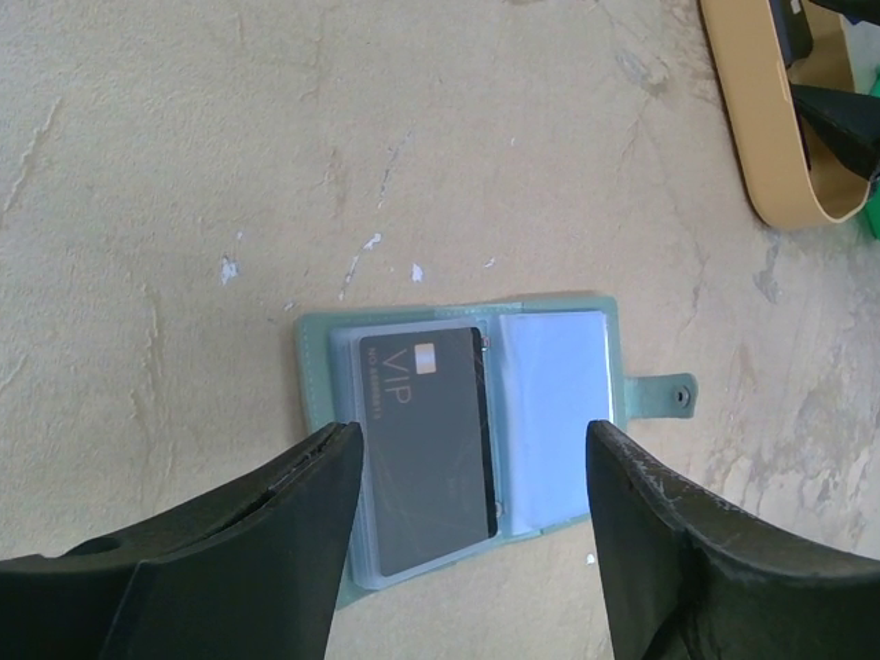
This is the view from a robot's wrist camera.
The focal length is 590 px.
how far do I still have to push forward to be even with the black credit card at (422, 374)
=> 5.7 centimetres
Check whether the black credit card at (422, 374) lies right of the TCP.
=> no
